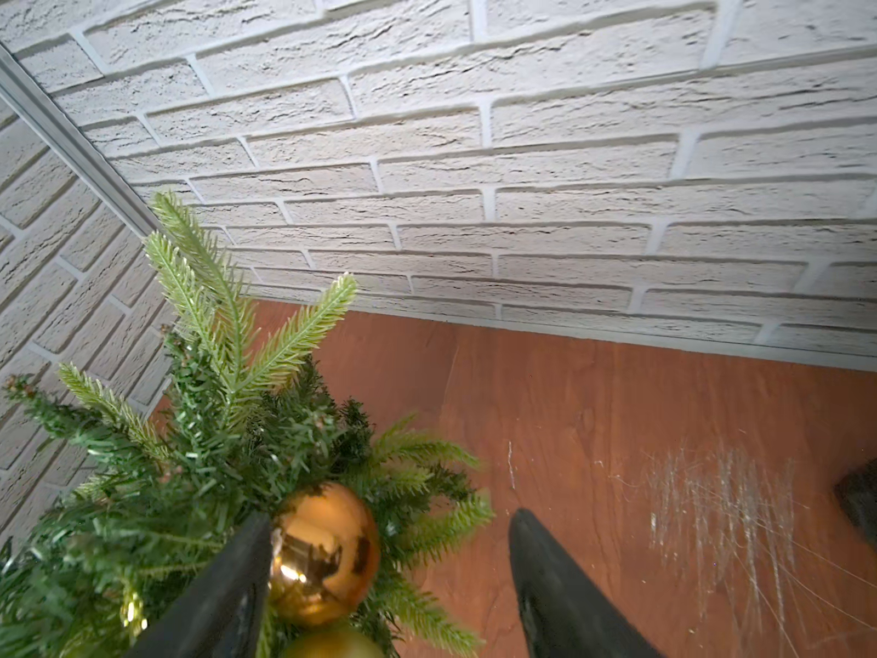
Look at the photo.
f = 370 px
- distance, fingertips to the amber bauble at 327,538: 5.7 cm
